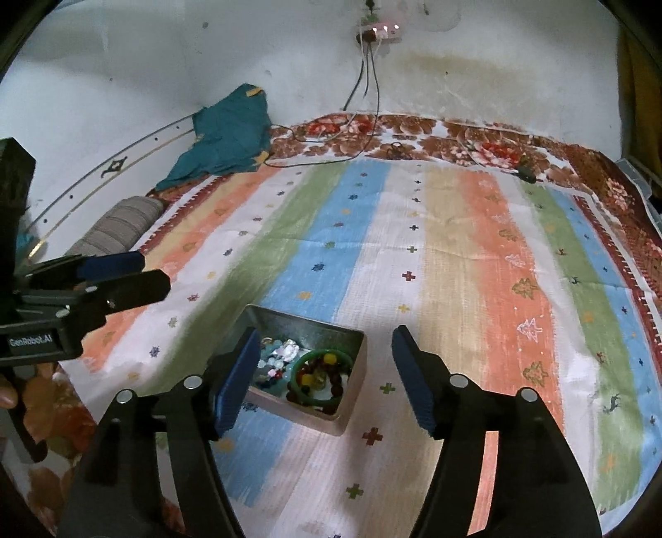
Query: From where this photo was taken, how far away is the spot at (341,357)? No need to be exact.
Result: It's about 27 cm away.
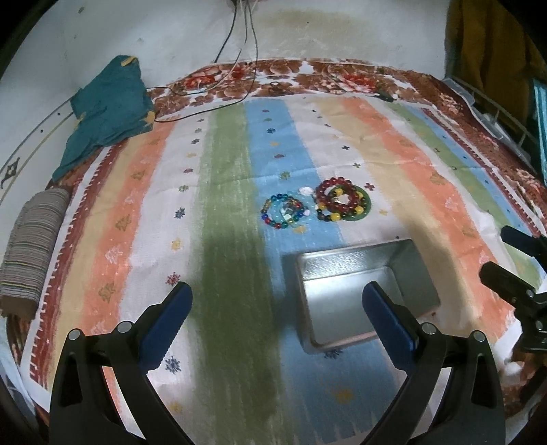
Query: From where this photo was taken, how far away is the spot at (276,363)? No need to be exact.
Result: It's about 19 cm away.
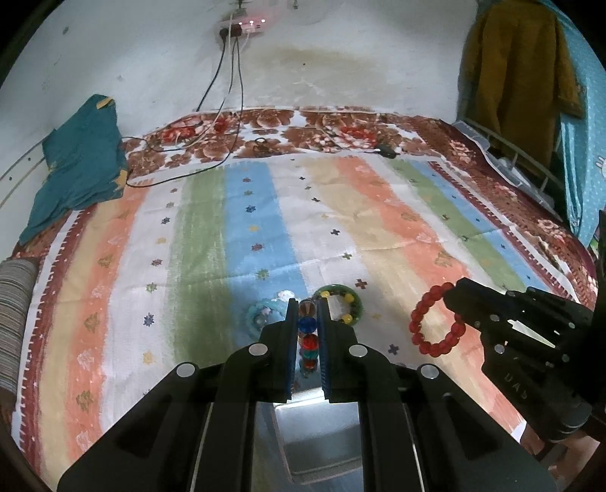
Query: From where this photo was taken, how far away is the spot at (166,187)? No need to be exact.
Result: It's about 51 cm away.
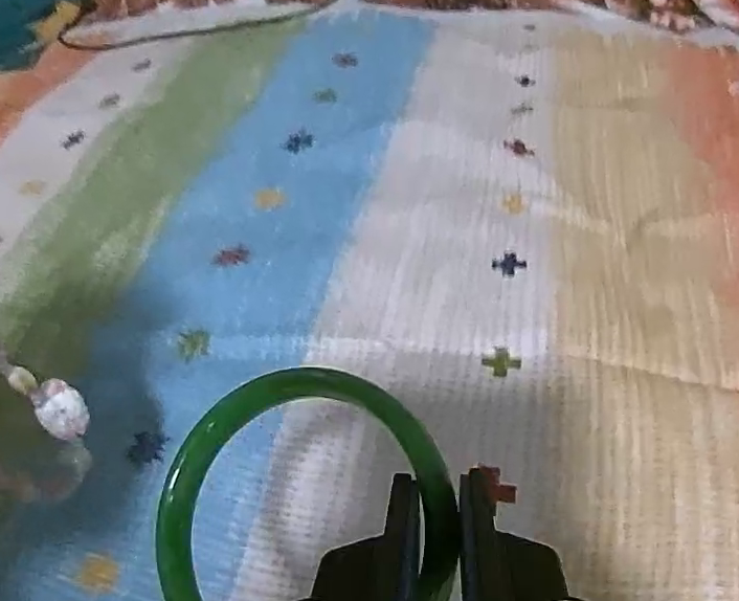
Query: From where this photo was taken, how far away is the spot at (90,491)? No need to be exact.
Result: It's about 24 cm away.
